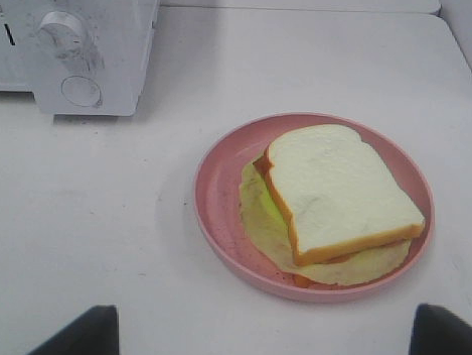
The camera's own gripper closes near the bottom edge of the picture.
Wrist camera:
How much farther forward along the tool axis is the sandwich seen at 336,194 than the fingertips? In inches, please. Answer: 11.2 inches from the fingertips.
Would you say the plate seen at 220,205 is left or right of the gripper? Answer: From what I can see, left.
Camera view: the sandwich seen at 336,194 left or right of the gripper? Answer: right
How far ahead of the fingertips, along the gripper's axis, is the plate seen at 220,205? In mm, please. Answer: The plate seen at 220,205: 326 millimeters.
